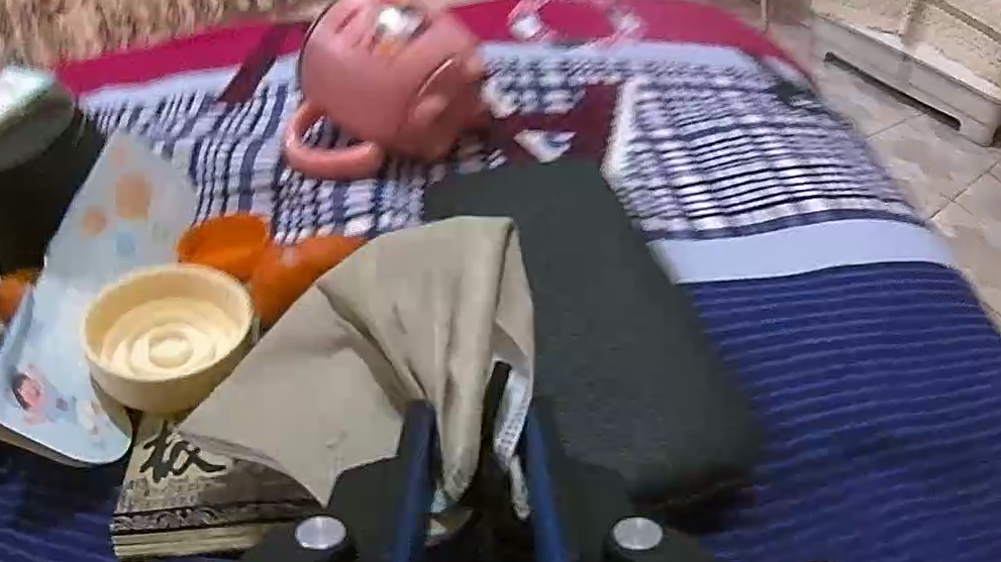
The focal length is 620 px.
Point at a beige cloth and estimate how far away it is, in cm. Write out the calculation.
Position in the image: (424, 308)
Edges: (304, 486), (520, 258)
Apparent size = √((520 - 304)² + (486 - 258)²) = 314 px
Physical size ≈ 7.0 cm
Depth = focal length · physical size / apparent size = 620 · 7.0 / 314 = 13.8 cm
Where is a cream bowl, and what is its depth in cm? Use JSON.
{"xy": [167, 331], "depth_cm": 19.2}
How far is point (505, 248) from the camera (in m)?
0.14
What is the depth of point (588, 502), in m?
0.09
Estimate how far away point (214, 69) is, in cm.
37.1
